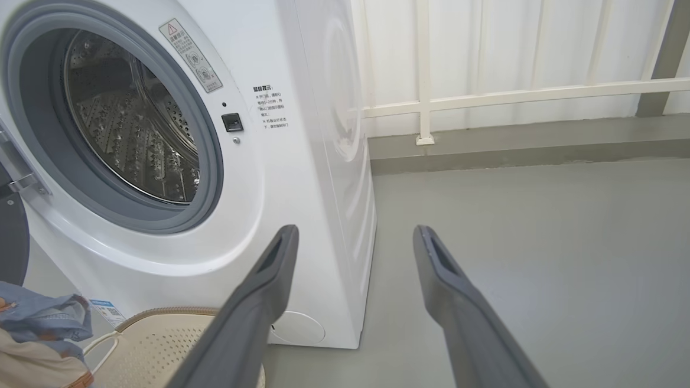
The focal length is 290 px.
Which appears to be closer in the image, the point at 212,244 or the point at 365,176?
the point at 212,244

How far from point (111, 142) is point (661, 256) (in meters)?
1.141

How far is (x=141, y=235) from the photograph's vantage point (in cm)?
49.1

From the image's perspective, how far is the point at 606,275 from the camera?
0.601 m

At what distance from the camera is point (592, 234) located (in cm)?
70.6

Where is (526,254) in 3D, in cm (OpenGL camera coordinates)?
(43.0, -14.3, -68.9)

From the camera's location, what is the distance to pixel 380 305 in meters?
0.638

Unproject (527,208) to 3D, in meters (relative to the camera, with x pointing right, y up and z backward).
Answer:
(0.525, -0.043, -0.833)

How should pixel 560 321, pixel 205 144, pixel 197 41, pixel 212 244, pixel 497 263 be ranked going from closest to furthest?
1. pixel 197 41
2. pixel 205 144
3. pixel 212 244
4. pixel 560 321
5. pixel 497 263

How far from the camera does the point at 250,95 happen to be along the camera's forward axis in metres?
0.309

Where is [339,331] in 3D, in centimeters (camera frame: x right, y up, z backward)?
(-0.9, -23.5, -50.7)

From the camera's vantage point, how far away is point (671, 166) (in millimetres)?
888

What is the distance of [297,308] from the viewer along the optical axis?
0.492 m

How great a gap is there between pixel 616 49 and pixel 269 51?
4.050 ft

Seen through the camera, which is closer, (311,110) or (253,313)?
(253,313)

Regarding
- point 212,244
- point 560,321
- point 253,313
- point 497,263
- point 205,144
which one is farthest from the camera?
point 497,263

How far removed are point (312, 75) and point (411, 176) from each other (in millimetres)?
818

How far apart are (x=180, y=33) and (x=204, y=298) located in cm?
42.7

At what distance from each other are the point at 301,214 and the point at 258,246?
0.094 metres

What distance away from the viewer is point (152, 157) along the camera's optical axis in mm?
549

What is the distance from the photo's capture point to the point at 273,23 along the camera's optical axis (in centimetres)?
27.1

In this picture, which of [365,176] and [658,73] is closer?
[365,176]

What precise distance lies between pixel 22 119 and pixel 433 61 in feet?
3.553
